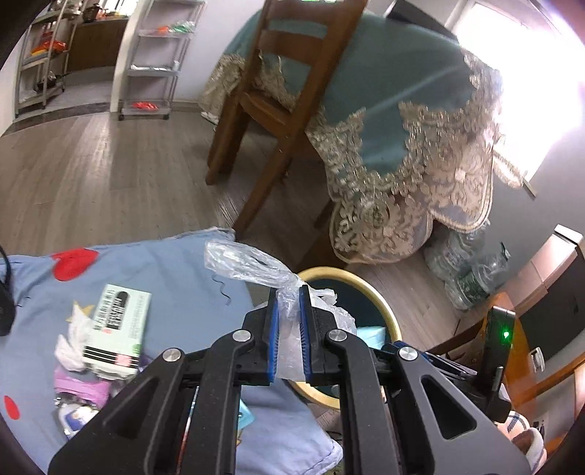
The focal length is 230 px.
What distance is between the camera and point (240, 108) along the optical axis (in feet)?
2.18

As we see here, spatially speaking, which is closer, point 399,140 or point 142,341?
point 142,341

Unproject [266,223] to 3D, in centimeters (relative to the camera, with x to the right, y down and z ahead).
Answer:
(-8.8, -6.1, 84.6)

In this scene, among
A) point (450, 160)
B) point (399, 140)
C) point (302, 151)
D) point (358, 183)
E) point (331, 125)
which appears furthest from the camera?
point (302, 151)

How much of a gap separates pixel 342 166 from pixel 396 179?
0.12m

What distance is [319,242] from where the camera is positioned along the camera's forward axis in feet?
1.63

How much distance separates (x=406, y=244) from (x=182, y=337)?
39.0 centimetres

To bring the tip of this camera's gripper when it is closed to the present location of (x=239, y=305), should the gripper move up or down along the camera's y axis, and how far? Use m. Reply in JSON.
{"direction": "down", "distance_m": 0.064}

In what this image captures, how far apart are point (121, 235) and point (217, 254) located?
60.6cm

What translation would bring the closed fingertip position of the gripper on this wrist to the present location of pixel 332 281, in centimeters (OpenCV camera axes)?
(8.2, 4.6, 29.0)

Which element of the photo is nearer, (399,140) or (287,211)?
(399,140)

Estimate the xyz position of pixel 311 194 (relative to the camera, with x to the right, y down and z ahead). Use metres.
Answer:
(0.111, -0.230, 1.133)

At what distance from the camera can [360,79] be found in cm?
33.3

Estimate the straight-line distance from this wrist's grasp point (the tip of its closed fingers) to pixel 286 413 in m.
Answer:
0.22

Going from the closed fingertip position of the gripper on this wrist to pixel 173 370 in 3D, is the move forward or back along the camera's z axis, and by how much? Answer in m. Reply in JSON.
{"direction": "back", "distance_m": 0.075}

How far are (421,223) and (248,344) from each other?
35.8 cm

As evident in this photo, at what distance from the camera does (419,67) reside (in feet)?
0.77

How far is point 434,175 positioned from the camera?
0.28m

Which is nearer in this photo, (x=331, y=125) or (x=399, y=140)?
(x=399, y=140)

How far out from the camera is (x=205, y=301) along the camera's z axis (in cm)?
30.1

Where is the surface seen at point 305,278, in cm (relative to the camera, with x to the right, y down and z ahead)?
(2.7, 6.6, 37.8)

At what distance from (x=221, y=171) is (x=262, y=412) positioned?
89.3 cm

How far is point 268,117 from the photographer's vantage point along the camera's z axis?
532 mm

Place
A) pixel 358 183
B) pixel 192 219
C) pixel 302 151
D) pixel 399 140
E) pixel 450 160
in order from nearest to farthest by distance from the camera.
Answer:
1. pixel 450 160
2. pixel 399 140
3. pixel 358 183
4. pixel 302 151
5. pixel 192 219

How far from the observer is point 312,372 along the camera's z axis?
6.4cm

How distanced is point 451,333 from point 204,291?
3.907ft

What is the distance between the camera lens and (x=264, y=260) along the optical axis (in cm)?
14.6
